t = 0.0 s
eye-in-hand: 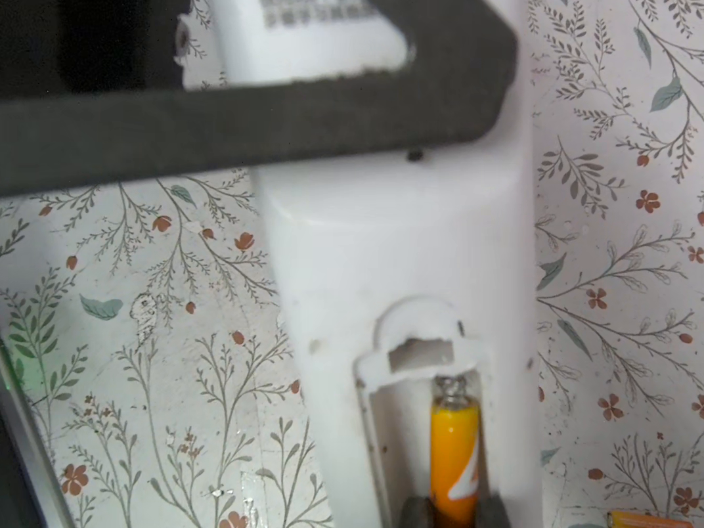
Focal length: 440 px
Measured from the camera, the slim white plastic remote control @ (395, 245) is 7.3 cm away.
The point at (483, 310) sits 7.6 cm from the camera.
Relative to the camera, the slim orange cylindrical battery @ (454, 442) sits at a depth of 8.3 cm.
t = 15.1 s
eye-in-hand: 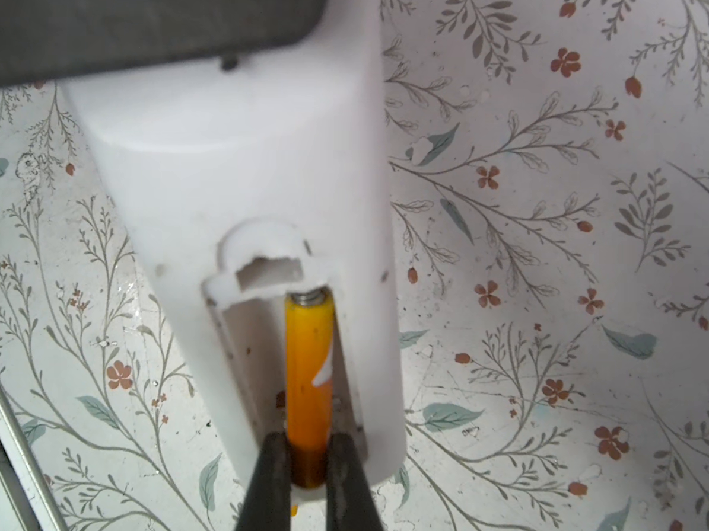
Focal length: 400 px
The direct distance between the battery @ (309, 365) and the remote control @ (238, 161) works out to 4.3 cm.
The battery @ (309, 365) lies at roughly 8.2 cm from the camera.
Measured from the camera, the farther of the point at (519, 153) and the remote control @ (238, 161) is the point at (519, 153).
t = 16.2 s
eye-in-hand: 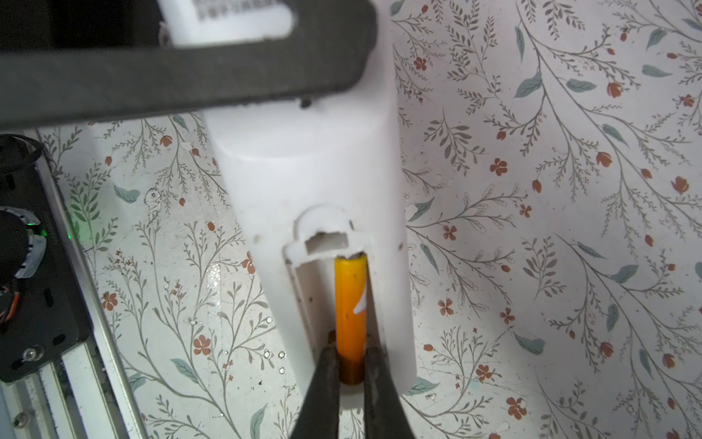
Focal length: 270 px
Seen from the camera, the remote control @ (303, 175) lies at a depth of 6.3 cm.
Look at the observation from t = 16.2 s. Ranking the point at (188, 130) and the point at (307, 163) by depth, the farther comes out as the point at (188, 130).
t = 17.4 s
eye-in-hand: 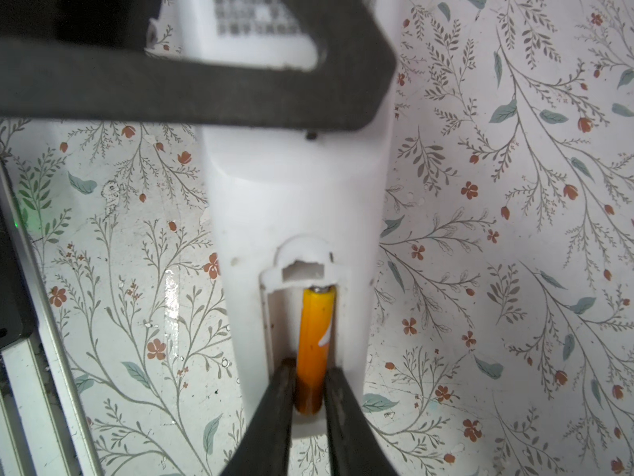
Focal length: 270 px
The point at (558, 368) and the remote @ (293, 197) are 31.2 cm apart.
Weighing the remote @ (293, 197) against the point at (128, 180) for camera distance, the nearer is the remote @ (293, 197).
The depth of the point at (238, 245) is 6.7 cm.
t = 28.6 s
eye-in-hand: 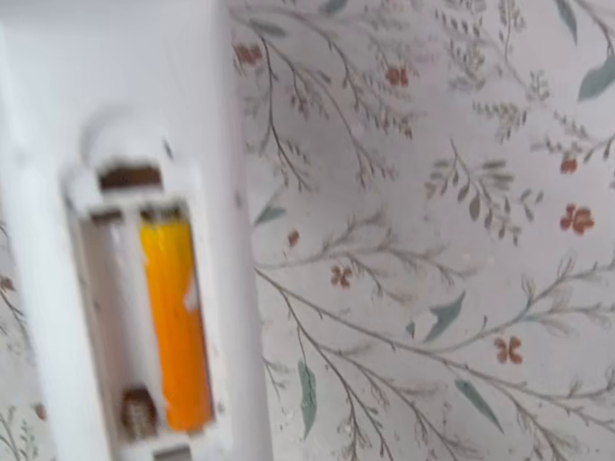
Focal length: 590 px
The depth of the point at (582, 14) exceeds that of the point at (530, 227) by 7.4 cm.
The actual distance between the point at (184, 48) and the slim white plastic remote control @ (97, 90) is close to 1.8 cm.
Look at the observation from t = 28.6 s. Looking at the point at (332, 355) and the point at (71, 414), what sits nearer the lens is the point at (71, 414).
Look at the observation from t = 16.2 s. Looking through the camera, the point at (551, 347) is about 23.7 cm away.
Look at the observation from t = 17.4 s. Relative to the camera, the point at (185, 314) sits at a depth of 22.4 cm.
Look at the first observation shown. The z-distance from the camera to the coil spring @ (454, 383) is 8.3 cm.
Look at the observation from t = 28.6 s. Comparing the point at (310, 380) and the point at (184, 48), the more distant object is the point at (310, 380).
